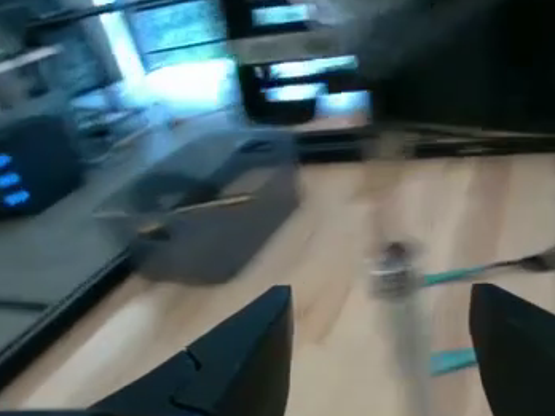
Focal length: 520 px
**distance from the spot at (318, 105) to the spot at (67, 126)?
Options: 91.1 in | 39.2 in | 138.9 in | 59.8 in**
138.9 in

**Can you tell if the spot at (445, 153) is more than 10 in away from the camera?
Options: No | Yes**
Yes

**From this vantage point, how far off is the spot at (74, 54)?
Options: 225.5 in | 160.8 in**
160.8 in

**From this vantage point, how far off is the spot at (503, 147)?
Options: 5.0 in | 10.6 in | 22.4 in**
22.4 in

**which is deeper the spot at (192, 171) or the spot at (160, 90)
Options: the spot at (192, 171) | the spot at (160, 90)**
the spot at (160, 90)

